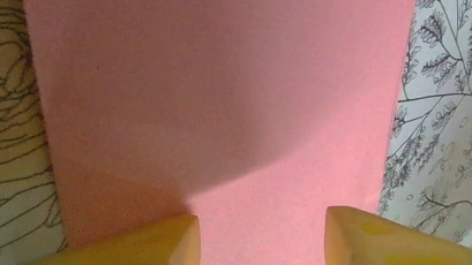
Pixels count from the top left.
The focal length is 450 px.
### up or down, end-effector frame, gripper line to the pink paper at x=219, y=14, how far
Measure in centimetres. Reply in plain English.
4.6 cm up in the wrist view.

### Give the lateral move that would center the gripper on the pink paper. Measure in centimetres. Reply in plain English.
Looks like 0.7 cm to the left.

